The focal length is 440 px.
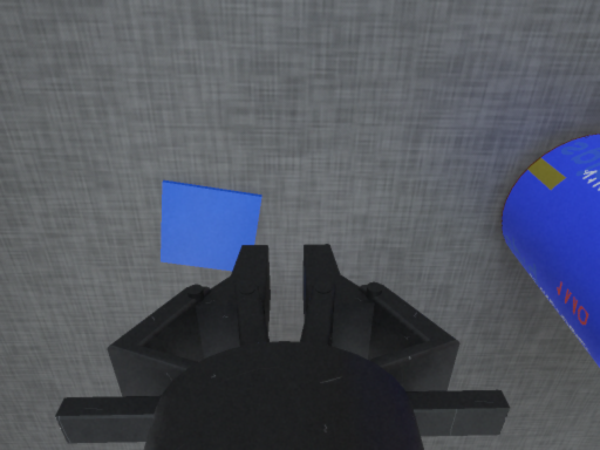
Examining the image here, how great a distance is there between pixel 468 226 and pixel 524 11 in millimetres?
99

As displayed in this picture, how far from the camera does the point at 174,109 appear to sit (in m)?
0.188

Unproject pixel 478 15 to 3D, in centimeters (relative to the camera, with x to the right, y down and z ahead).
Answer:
(7.0, -8.2, 17.1)

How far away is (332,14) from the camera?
0.170m

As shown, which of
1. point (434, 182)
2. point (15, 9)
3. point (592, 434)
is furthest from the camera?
point (592, 434)

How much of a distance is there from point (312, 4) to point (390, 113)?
55mm

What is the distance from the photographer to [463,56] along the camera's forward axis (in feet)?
0.587

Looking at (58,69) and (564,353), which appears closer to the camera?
(58,69)

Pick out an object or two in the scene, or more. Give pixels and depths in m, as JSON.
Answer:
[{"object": "tile", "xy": [206, 224], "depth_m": 0.216}]

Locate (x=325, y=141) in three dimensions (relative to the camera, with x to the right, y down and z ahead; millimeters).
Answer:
(11, -38, 197)

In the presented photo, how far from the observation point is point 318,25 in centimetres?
17.1

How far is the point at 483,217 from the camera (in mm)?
220

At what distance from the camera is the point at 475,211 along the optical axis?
21.8 cm

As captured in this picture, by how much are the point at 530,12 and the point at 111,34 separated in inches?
6.46

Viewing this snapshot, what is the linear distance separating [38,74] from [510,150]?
0.207m

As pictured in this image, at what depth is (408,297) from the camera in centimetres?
24.6

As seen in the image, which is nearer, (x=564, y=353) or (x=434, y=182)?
(x=434, y=182)

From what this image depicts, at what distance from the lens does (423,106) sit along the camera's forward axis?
0.621 ft
